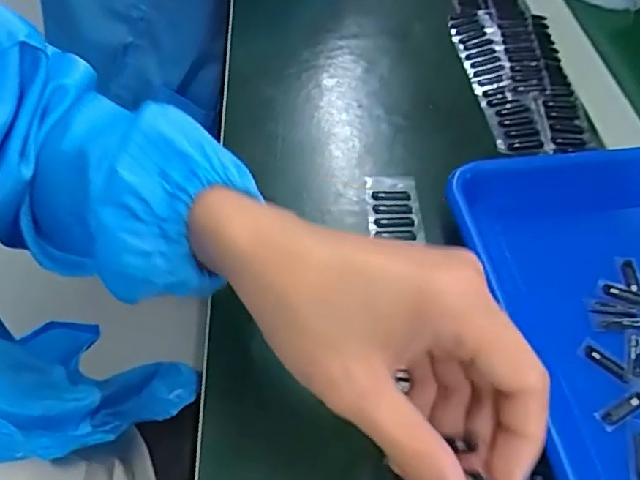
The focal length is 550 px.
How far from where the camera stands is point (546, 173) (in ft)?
1.253

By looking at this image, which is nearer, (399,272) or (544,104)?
(399,272)

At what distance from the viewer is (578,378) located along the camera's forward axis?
30.7 centimetres

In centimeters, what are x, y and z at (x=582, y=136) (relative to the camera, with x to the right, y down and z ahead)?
(21.1, -8.3, 43.9)

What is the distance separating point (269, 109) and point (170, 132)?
0.208 meters

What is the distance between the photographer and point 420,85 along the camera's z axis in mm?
484

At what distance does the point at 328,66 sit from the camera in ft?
1.621

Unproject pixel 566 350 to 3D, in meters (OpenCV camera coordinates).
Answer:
(0.144, 0.065, 0.319)

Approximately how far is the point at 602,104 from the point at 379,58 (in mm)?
246

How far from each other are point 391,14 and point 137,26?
392mm

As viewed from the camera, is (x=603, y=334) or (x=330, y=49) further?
(x=330, y=49)

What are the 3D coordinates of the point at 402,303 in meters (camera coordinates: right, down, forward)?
(0.029, 0.022, 0.195)

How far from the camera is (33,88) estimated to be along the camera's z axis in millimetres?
299

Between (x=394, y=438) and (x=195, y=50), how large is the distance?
70.6 centimetres

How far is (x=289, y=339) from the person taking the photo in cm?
20.9

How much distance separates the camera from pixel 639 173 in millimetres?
390

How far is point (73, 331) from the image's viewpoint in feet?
1.623

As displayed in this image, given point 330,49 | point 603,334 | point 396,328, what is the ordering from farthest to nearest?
point 330,49 → point 603,334 → point 396,328

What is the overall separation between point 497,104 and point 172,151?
0.312m

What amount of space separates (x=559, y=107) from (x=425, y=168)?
5.16 inches

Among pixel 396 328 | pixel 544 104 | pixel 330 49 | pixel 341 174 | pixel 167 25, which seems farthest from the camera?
pixel 167 25

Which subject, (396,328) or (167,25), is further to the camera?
(167,25)

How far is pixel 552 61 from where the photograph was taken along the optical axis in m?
0.491
